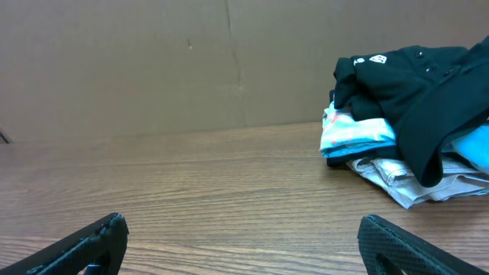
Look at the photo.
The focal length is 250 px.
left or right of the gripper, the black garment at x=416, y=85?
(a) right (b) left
(a) right
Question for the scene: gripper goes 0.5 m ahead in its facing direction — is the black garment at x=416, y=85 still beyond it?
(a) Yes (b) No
(b) No
